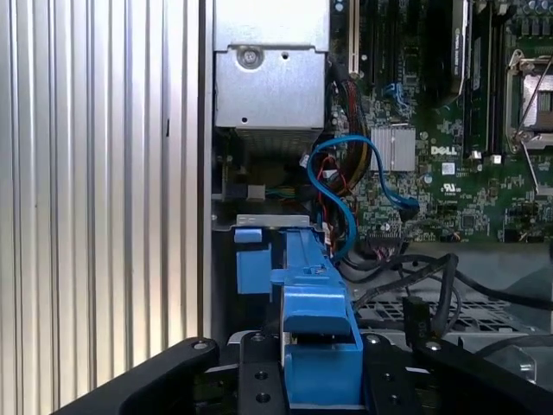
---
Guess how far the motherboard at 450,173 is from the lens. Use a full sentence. The depth of the motherboard at 450,173 is 34.2 cm.
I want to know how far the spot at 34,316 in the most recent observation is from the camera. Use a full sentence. From where the picture was taken, the spot at 34,316 in the most recent observation is about 35.0 cm away.
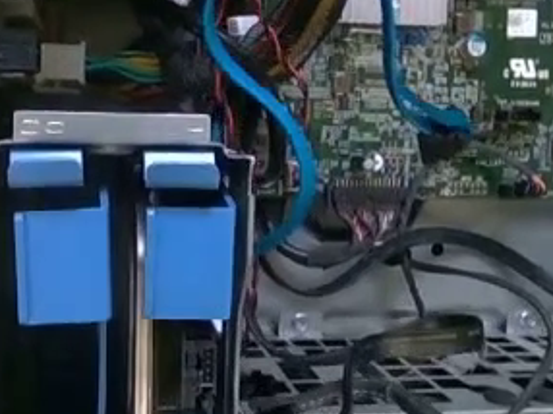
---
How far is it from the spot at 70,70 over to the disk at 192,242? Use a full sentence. distance from the spot at 70,70 to the disk at 192,242 is roughly 7.2 cm
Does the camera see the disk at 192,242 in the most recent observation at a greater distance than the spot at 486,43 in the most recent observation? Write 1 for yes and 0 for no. 0
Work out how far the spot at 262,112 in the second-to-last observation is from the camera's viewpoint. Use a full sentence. In camera coordinates, the spot at 262,112 in the second-to-last observation has a depth of 19.5 cm.
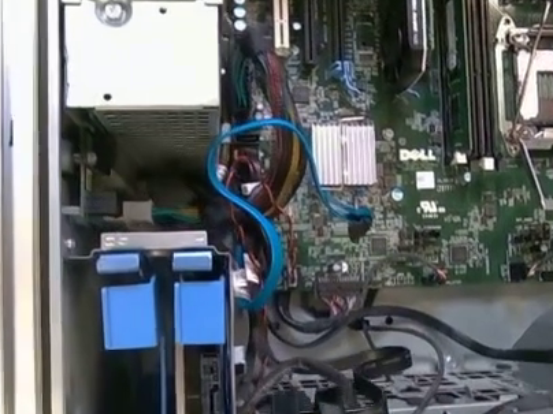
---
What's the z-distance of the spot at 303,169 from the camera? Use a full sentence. Relative to the camera, the spot at 303,169 sits at a depth of 31.6 cm.
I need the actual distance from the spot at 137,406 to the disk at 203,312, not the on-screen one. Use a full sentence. distance from the spot at 137,406 to the disk at 203,312 is roughly 15.9 cm
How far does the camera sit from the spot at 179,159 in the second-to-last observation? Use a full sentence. The distance from the camera to the spot at 179,159 in the second-to-last observation is 17.0 cm.
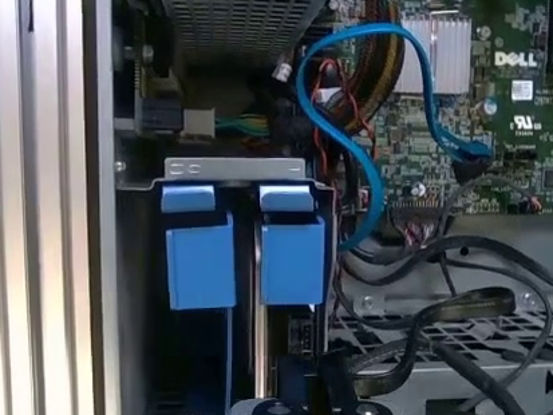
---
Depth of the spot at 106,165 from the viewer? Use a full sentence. From where the picture was taken, the spot at 106,165 is about 15.0 cm away.
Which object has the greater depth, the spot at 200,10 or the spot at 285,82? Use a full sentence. Measured from the camera, the farther of the spot at 200,10 and the spot at 285,82 is the spot at 285,82.
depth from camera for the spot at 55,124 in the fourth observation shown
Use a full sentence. The distance between the lens and the spot at 55,124 in the fourth observation shown is 29.9 cm.
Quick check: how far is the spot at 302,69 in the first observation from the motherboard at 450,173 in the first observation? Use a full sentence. Between the spot at 302,69 in the first observation and the motherboard at 450,173 in the first observation, the distance is 22.2 cm.
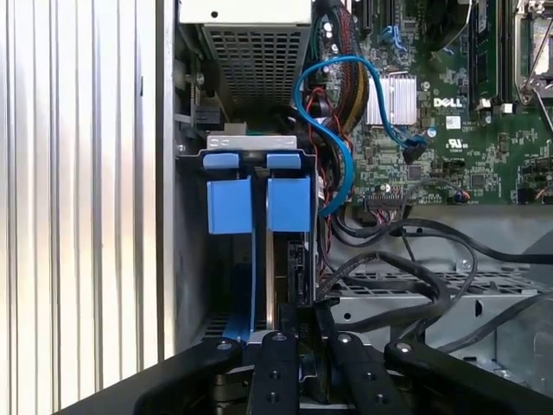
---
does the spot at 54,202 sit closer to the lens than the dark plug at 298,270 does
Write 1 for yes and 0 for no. 0
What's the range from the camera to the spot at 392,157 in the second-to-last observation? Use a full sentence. The scene depth at the spot at 392,157 in the second-to-last observation is 31.1 cm.
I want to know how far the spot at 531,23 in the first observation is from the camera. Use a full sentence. The range from the camera to the spot at 531,23 in the first observation is 33.6 cm.
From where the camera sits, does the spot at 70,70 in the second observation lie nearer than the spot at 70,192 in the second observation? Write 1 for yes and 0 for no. 0
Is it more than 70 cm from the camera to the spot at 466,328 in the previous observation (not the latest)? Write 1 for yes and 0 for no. 0
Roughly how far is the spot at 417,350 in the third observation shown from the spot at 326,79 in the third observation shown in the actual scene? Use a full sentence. A string stretched from the spot at 417,350 in the third observation shown to the spot at 326,79 in the third observation shown would measure 20.2 cm.
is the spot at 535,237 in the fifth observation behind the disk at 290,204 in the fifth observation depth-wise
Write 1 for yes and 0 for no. 1
